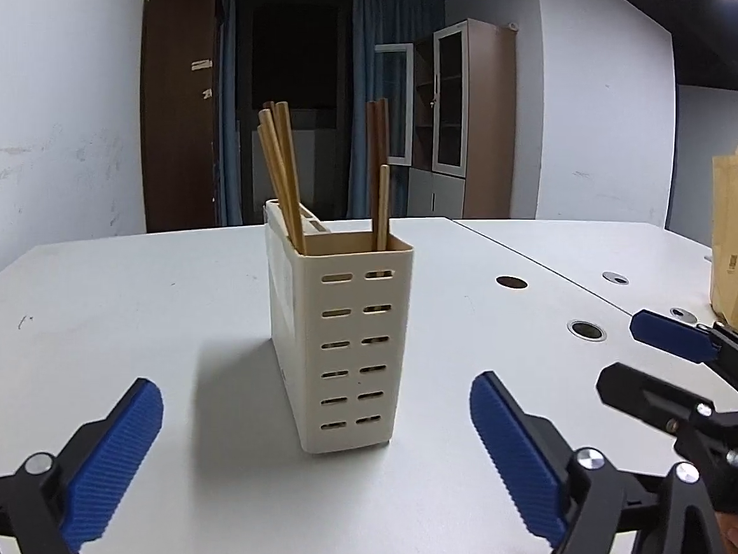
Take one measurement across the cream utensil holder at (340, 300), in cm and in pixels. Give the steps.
Real size: about 16.3 cm
Opposite edges: (339, 232), (351, 448)
Apparent size = sqrt((351 - 339)^2 + (448 - 232)^2) = 216 px
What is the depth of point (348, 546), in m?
0.204
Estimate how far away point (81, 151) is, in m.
1.234
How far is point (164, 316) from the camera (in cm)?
50.6
